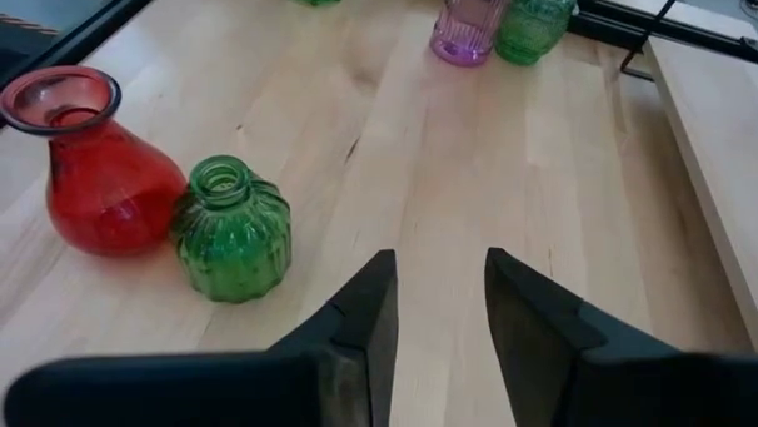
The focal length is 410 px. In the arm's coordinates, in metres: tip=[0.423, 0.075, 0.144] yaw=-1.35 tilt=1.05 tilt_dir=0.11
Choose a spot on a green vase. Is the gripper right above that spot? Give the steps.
Green vase: pixel (229, 227)
Where the gripper would land: (371, 403)
Offset right in the image ≈ -0.082 m
Offset up in the image ≈ 0.065 m
Image right, in the arm's axes = (cos(yaw), sin(yaw)) = (cos(-1.35), sin(-1.35)) = (0.219, -0.976)
Image up, in the arm's axes = (-sin(yaw), cos(yaw)) = (0.976, 0.219)
Move = offset right × image right + offset up × image up = -0.082 × (0.219, -0.976) + 0.065 × (0.976, 0.219) = (0.045, 0.094) m
Target = tip + move = (0.423, 0.075) + (0.045, 0.094) = (0.468, 0.169) m
Length of the move = √(0.045² + 0.094²) = 0.104 m
Lined up (within 0.02 m)? 0.104 ≥ 0.02, so no
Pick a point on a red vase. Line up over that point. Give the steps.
Red vase: pixel (118, 183)
Where the gripper would land: (371, 403)
Offset right in the image ≈ -0.144 m
Offset up in the image ≈ 0.088 m
Image right, in the arm's axes = (cos(yaw), sin(yaw)) = (cos(-1.35), sin(-1.35)) = (0.219, -0.976)
Image up, in the arm's axes = (-sin(yaw), cos(yaw)) = (0.976, 0.219)
Move = offset right × image right + offset up × image up = -0.144 × (0.219, -0.976) + 0.088 × (0.976, 0.219) = (0.054, 0.160) m
Target = tip + move = (0.423, 0.075) + (0.054, 0.160) = (0.477, 0.235) m
Length of the move = √(0.054² + 0.160²) = 0.169 m
Lined up already (within 0.02 m)? 0.169 ≥ 0.02, so no
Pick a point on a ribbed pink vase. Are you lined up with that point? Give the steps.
Ribbed pink vase: pixel (459, 38)
Where the gripper would land: (371, 403)
Offset right in the image ≈ 0.068 m
Offset up in the image ≈ 0.325 m
Image right, in the arm's axes = (cos(yaw), sin(yaw)) = (cos(-1.35), sin(-1.35)) = (0.219, -0.976)
Image up, in the arm's axes = (-sin(yaw), cos(yaw)) = (0.976, 0.219)
Move = offset right × image right + offset up × image up = 0.068 × (0.219, -0.976) + 0.325 × (0.976, 0.219) = (0.332, 0.005) m
Target = tip + move = (0.423, 0.075) + (0.332, 0.005) = (0.755, 0.080) m
Length of the move = √(0.332² + 0.005²) = 0.332 m
Lined up (within 0.02 m)? 0.332 ≥ 0.02, so no
